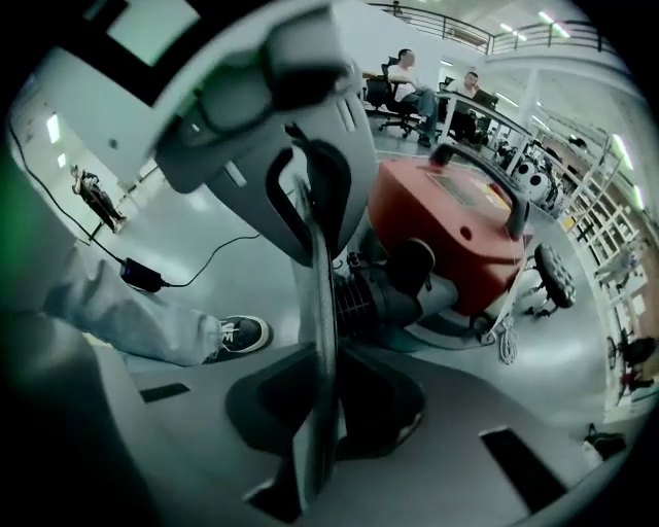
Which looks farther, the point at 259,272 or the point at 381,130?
the point at 381,130

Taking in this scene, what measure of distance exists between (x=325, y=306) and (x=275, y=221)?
0.072 m

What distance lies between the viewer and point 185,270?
56.5 cm

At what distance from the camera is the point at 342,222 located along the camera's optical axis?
0.413 feet

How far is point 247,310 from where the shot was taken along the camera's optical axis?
0.474 meters

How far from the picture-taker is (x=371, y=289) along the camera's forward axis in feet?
0.439

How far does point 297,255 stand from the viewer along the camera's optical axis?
0.132 metres

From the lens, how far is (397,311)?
0.435 feet

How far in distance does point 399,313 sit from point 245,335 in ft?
1.398

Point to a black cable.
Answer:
(139, 272)

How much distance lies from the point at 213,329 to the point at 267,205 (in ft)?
1.487

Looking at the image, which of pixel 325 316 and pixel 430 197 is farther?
pixel 430 197

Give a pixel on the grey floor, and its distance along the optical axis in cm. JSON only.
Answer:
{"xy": [206, 221], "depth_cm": 73.8}

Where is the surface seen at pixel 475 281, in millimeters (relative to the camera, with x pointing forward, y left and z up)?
(124, -146, -21)

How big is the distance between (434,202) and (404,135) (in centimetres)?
203.5

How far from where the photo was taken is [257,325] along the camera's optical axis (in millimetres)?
406

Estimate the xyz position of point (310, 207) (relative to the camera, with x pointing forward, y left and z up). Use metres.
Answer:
(0.131, 0.018, 0.046)

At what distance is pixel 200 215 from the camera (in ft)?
2.544

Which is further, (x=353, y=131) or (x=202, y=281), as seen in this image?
(x=202, y=281)

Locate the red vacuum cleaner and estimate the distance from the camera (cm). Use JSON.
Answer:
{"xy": [462, 225], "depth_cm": 12.3}
